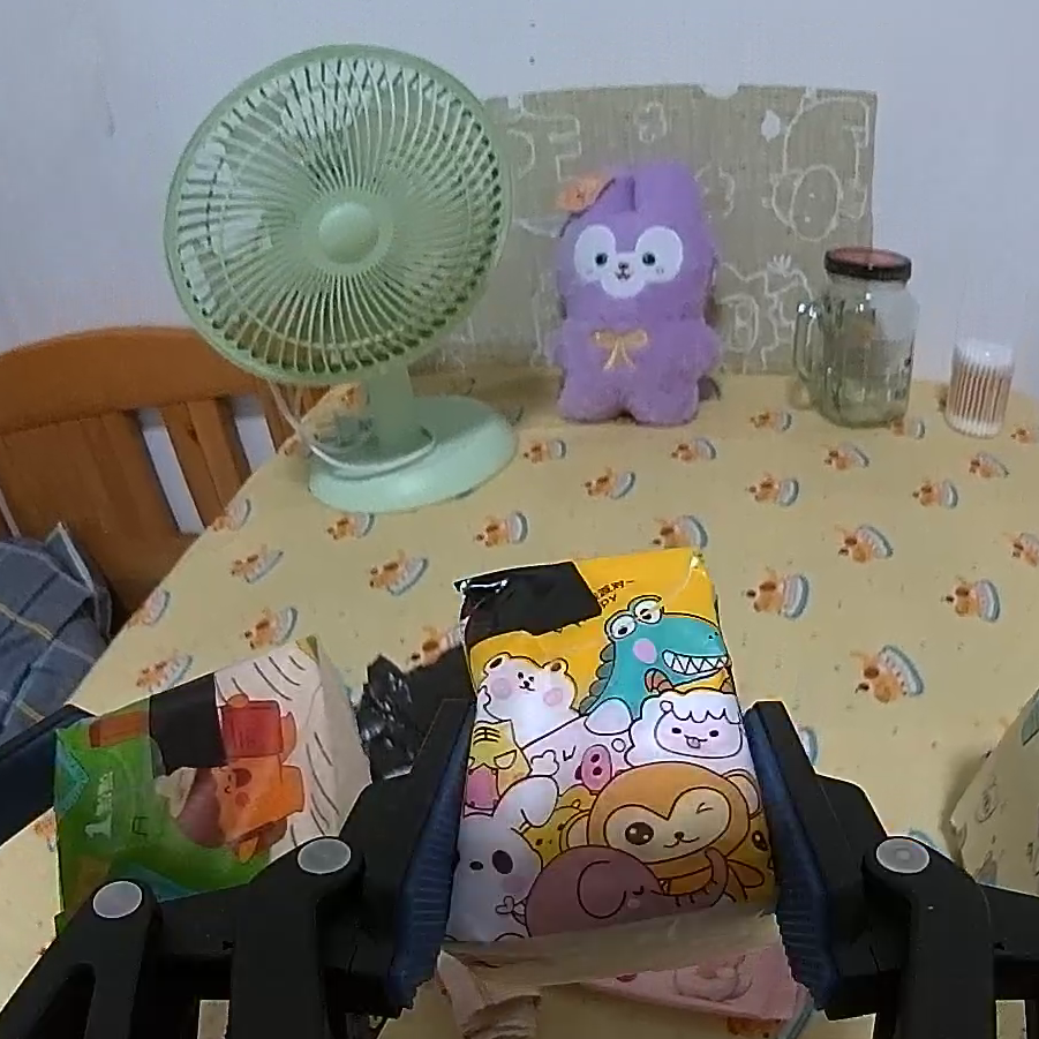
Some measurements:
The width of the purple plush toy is 12.2 centimetres.
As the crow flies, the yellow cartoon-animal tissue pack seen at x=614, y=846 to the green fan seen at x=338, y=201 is 37.1 centimetres.
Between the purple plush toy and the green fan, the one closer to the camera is the green fan.
